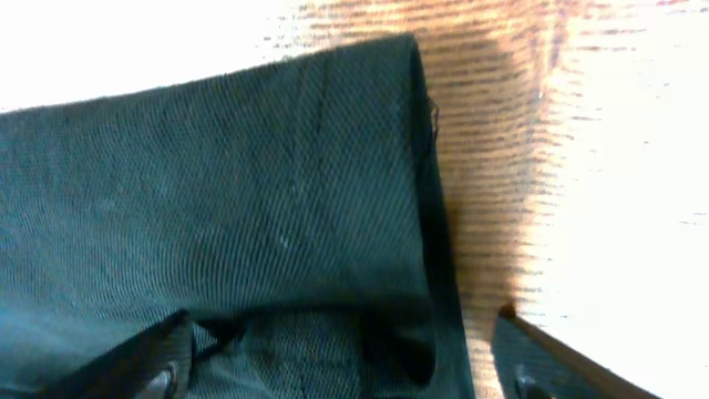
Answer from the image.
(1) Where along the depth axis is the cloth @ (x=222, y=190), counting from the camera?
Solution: 74 mm.
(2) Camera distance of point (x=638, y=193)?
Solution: 74 mm.
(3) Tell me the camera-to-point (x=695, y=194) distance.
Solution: 72 mm.
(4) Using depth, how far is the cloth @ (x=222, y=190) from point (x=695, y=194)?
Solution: 96 mm.
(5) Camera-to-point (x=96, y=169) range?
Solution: 84 mm.
